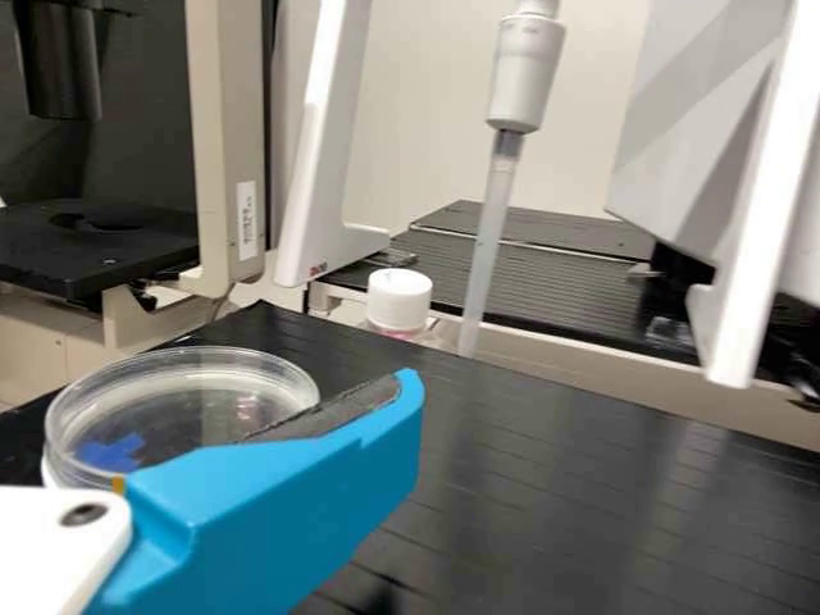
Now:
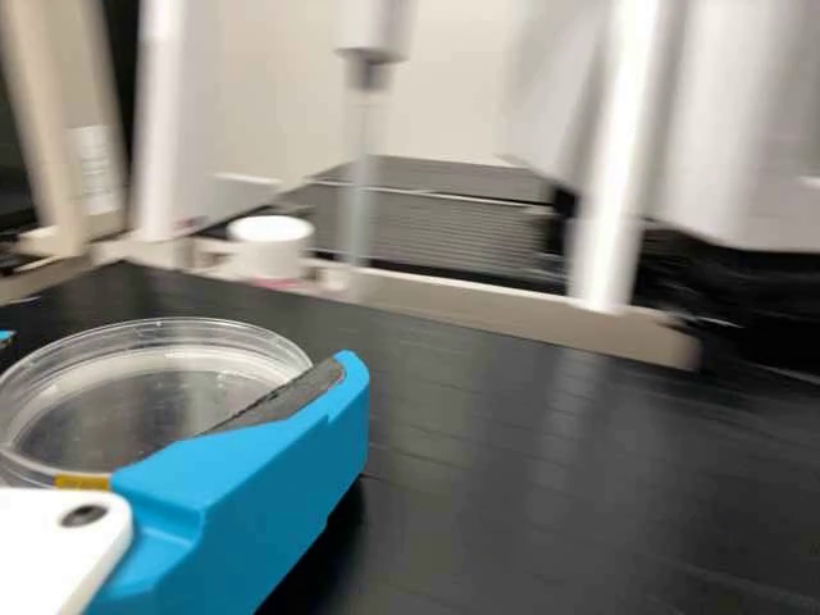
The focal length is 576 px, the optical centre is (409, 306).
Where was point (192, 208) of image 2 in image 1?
[320, 255]
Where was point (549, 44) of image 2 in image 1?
[662, 111]
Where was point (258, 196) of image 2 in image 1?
[375, 244]
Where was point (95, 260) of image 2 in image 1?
[238, 301]
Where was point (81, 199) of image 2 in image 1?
[234, 245]
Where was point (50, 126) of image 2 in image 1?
[215, 182]
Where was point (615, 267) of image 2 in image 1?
[739, 342]
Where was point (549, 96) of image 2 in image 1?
[660, 161]
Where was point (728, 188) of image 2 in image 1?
out of view
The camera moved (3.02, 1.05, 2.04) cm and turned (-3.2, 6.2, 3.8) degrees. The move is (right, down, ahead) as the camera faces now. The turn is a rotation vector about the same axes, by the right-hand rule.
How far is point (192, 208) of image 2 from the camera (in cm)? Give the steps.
In image 1: (320, 255)
Lens distortion: small
With the camera's turn undone = (320, 255) rotated by (3.2, -6.2, -3.8) degrees = (250, 229)
Disparity in x = 250 - 192 = 58 px
Pixels from centre = 250 - 409 = -159 px
Depth = (focal length * move right - pixels from centre * move ahead) / disparity = (576 * 3.02 - (-159) * 2.04) / 58 = (1739.52 - (-324.36)) / 58 = 2063.88 / 58 = 35.6 cm
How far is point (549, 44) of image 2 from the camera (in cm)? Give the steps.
In image 1: (662, 111)
Lens distortion: small
With the camera's turn undone = (662, 111) rotated by (3.2, -6.2, -3.8) degrees = (581, 69)
Disparity in x = 581 - 549 = 32 px
Pixels from centre = 581 - 409 = 172 px
Depth = (focal length * move right - pixels from centre * move ahead) / disparity = (576 * 3.02 - 172 * 2.04) / 32 = (1739.52 - 350.88) / 32 = 1388.64 / 32 = 43.4 cm
